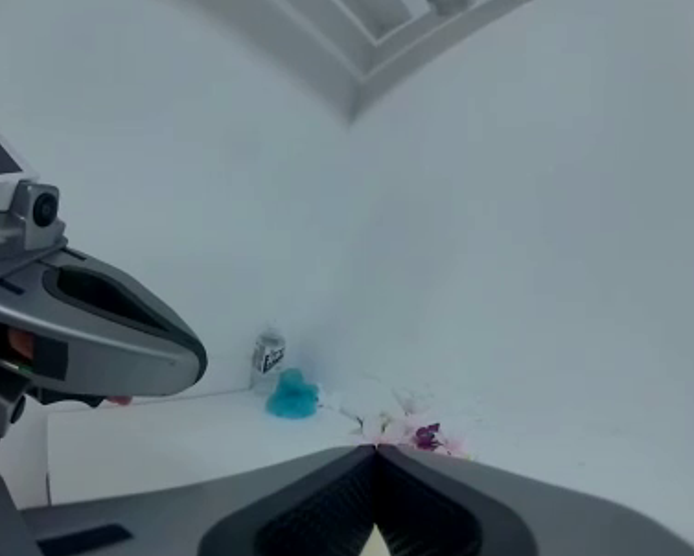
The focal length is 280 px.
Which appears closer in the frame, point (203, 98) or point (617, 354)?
point (617, 354)

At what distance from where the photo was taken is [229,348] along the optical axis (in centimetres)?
64.4

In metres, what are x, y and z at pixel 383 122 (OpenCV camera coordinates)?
(0.094, -0.436, 0.735)

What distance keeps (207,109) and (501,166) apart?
63.1cm

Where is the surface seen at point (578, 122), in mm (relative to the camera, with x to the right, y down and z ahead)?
(449, -331, 419)

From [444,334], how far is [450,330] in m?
0.01

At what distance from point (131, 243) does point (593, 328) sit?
85.6 centimetres

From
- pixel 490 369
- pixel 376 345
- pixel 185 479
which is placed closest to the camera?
pixel 185 479

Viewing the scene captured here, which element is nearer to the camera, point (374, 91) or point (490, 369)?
point (490, 369)

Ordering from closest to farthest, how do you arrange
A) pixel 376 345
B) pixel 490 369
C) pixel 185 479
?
1. pixel 185 479
2. pixel 490 369
3. pixel 376 345

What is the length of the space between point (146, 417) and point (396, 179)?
755 millimetres

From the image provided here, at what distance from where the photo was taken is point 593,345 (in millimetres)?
359

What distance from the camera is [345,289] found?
0.73 m

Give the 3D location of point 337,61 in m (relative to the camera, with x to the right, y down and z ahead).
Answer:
(-0.041, -0.656, 0.754)

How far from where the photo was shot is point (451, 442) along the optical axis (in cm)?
27.3

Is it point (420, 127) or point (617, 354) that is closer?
point (617, 354)

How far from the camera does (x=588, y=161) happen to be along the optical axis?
1.325ft

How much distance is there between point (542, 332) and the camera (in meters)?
0.42

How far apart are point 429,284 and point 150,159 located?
62.5 centimetres

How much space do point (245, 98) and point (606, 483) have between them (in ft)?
3.53

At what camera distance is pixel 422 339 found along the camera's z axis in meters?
0.57

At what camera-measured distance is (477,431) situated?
0.46 meters

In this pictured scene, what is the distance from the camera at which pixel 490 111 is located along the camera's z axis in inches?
21.46
